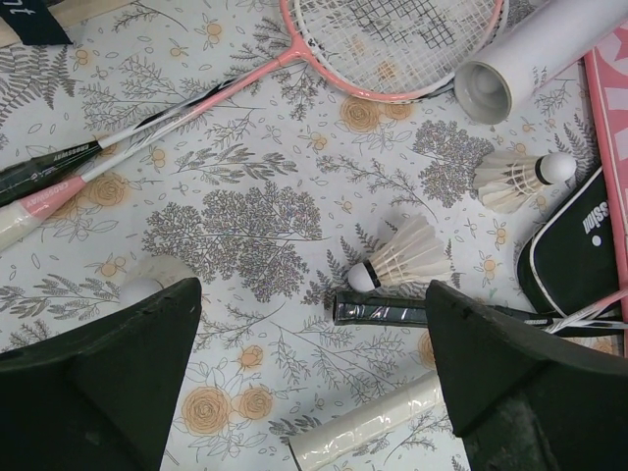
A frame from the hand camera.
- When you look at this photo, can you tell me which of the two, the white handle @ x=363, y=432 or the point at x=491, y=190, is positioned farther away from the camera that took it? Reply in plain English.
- The point at x=491, y=190 lies farther out.
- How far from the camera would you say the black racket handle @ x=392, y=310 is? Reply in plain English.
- 13 inches, roughly.
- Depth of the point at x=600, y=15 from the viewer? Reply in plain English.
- 14 inches.
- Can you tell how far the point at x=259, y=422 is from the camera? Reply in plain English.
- It's about 13 inches away.
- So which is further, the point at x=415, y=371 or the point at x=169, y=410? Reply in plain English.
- The point at x=415, y=371, by depth.
